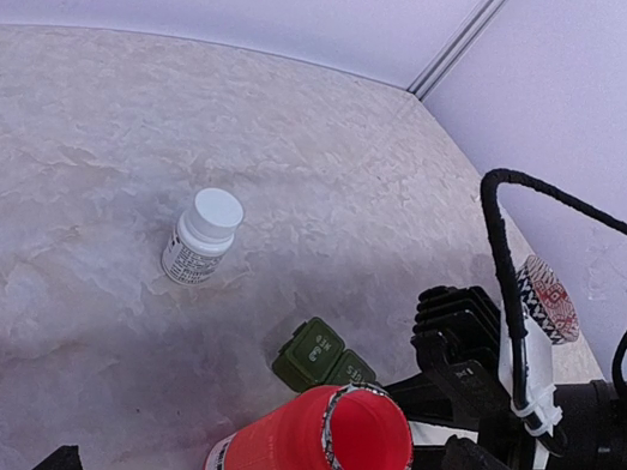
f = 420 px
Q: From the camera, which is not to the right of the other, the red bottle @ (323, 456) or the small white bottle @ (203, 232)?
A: The small white bottle
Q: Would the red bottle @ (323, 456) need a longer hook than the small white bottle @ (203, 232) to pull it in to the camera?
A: No
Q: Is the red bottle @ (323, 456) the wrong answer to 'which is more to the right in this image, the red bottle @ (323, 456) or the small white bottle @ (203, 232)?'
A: No
